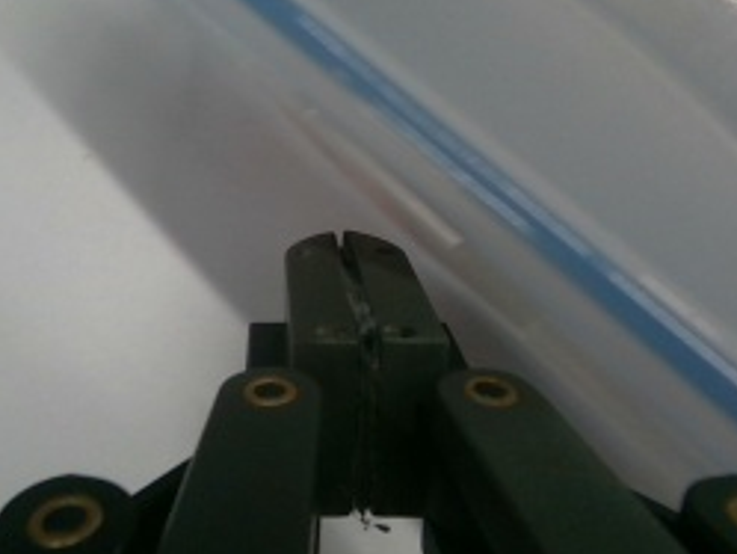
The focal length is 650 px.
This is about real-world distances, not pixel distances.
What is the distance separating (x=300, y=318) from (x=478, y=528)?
0.033 m

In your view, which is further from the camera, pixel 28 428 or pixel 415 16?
pixel 415 16

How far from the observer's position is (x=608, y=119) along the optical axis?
15.9cm

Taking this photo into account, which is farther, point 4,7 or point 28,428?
point 4,7

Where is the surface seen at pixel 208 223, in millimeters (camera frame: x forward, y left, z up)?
(139, 36, 12)

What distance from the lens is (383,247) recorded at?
0.343ft

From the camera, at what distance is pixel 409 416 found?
7.9 centimetres

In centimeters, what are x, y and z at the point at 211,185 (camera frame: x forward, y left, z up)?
(14.4, 3.6, 2.1)

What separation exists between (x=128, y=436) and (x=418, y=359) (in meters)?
0.068

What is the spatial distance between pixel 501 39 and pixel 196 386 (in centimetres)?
11.4

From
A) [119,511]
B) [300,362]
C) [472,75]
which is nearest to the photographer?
[119,511]

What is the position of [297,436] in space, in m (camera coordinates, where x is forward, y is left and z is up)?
(0.064, 0.007, -0.016)

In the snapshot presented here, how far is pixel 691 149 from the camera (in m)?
0.157

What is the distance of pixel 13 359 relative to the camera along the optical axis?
121 mm

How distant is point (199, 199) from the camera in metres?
0.142

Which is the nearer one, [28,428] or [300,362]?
[300,362]

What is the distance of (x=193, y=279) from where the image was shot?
0.133 metres

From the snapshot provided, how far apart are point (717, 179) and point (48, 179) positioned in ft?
0.497

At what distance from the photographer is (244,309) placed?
132 mm

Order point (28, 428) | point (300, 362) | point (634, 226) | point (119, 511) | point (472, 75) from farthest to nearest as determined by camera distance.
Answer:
1. point (472, 75)
2. point (634, 226)
3. point (28, 428)
4. point (300, 362)
5. point (119, 511)

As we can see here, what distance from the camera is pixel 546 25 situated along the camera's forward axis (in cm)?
17.0

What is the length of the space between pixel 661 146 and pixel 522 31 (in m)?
0.045
